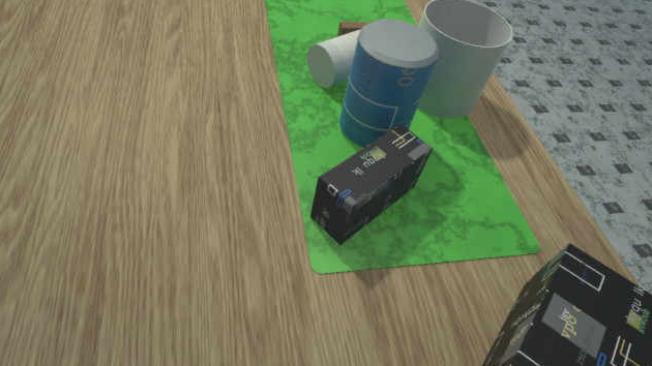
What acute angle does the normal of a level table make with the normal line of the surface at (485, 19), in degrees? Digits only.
90
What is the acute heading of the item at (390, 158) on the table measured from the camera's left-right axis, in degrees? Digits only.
44
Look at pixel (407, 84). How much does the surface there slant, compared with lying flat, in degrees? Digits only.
90
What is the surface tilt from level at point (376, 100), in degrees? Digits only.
90
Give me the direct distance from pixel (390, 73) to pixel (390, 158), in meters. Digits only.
0.07
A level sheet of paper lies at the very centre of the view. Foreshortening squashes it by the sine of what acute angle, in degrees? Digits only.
49
